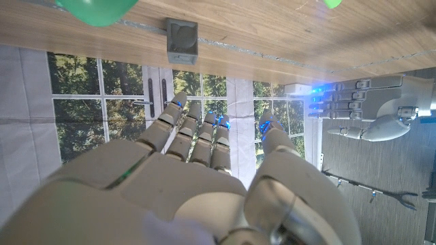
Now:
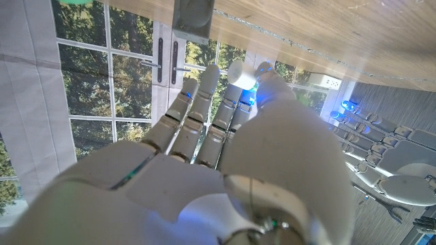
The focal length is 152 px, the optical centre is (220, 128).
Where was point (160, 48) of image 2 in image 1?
[150, 87]
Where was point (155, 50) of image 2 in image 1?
[146, 89]
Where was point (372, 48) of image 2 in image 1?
[323, 42]
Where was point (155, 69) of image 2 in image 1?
[147, 106]
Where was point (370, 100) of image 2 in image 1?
hidden
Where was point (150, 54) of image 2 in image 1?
[142, 93]
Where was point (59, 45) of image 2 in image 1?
[54, 100]
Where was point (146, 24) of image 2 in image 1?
[136, 69]
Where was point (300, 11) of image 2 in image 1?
[263, 21]
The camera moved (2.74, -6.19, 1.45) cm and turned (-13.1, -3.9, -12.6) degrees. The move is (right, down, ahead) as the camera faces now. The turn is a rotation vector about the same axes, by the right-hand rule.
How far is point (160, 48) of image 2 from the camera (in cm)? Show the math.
Same point in image 1: (150, 87)
Lens distortion: small, but non-square pixels can throw off triangulation
Depth by eye ≈ 48.2 cm
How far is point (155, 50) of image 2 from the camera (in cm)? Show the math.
Same point in image 1: (146, 89)
Lens distortion: small, but non-square pixels can throw off triangulation
Depth by eye ≈ 47.8 cm
